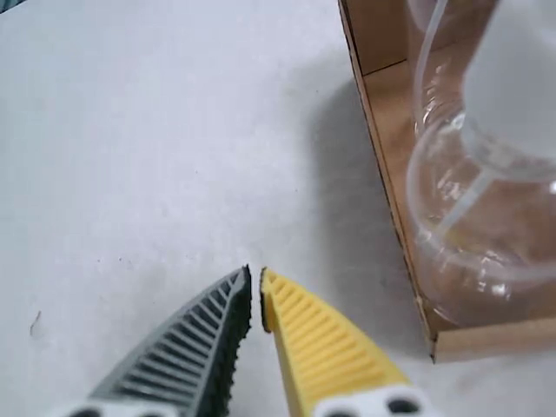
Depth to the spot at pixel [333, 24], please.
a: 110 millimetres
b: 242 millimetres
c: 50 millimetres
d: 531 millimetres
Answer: b
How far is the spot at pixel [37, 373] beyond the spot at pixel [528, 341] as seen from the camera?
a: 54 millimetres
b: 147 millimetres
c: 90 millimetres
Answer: c
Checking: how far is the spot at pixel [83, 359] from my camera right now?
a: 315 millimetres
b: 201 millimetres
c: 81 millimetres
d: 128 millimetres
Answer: b
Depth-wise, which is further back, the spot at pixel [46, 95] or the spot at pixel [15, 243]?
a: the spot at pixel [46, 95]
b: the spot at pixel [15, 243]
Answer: a
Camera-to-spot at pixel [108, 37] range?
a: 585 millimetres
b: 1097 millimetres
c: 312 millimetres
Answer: c
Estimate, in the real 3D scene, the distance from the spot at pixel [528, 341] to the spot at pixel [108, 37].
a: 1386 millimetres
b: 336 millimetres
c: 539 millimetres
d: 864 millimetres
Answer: b
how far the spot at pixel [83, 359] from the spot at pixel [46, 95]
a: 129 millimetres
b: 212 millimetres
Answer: b
